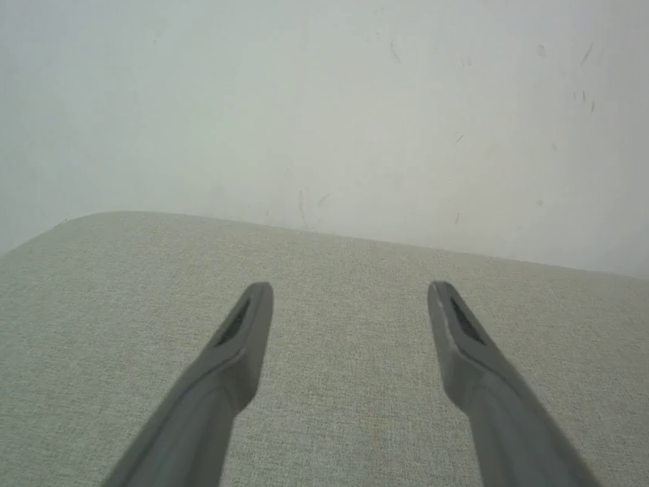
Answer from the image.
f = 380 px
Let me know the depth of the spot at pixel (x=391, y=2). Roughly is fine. approximately 0.50m
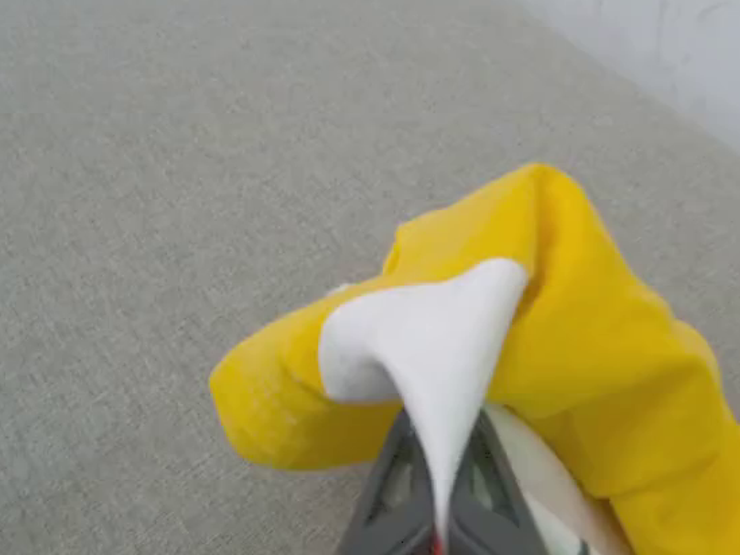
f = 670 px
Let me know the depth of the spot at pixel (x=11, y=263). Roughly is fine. approximately 0.28m
